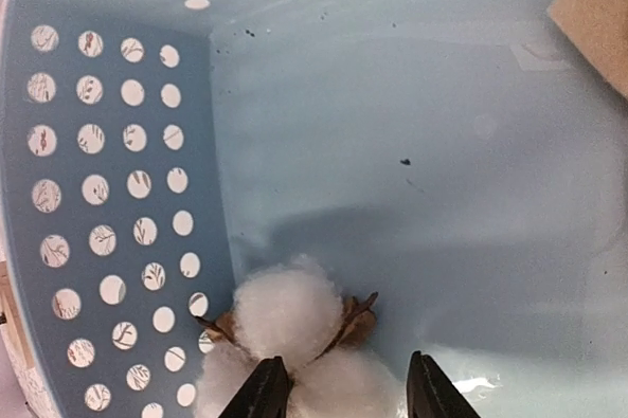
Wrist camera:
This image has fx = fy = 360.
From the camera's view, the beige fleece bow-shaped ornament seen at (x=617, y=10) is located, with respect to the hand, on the right.
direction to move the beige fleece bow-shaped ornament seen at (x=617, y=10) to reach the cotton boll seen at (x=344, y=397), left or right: left
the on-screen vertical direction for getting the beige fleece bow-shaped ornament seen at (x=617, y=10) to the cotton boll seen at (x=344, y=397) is down
